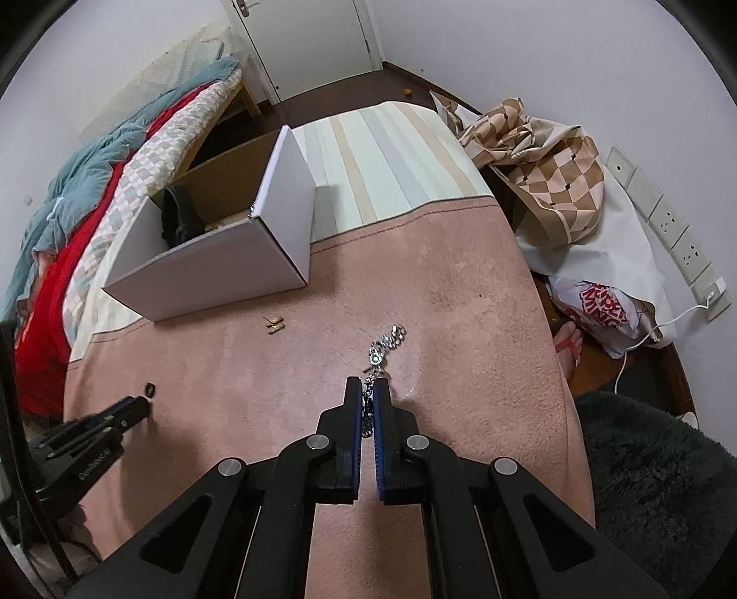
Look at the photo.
Which one is less deep in the scene, the spot at (x=429, y=337) or the spot at (x=505, y=159)?
=> the spot at (x=429, y=337)
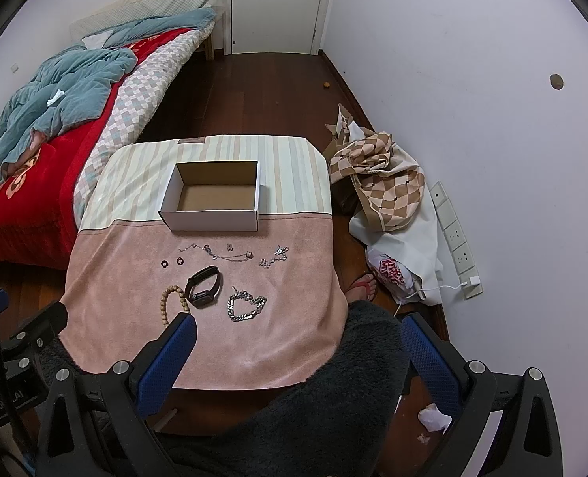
Which one is less deep in the scene, the spot at (x=437, y=362) or the spot at (x=131, y=204)?
=> the spot at (x=437, y=362)
